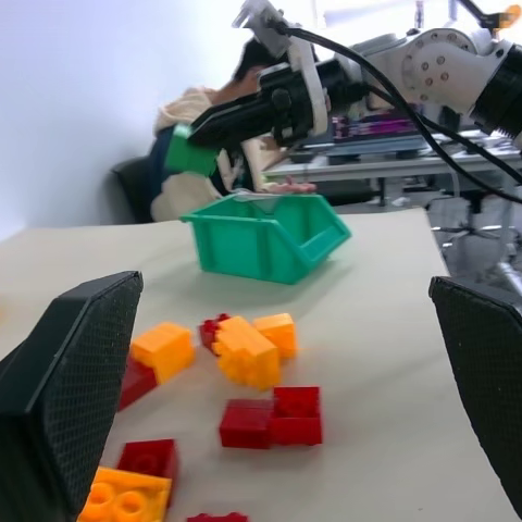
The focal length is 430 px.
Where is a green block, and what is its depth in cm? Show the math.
Pixel: (185, 157)
Edges: (170, 144), (216, 156)
Span in the image = sqrt((216 - 170)^2 + (156 - 144)^2) = 48 px
Real span ≈ 4.0 cm
Distance from the camera = focal length * real span / span in the image = 430 * 4.0 / 48 = 35.8 cm
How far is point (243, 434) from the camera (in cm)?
27.1
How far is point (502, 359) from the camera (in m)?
0.07
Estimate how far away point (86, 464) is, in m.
0.07
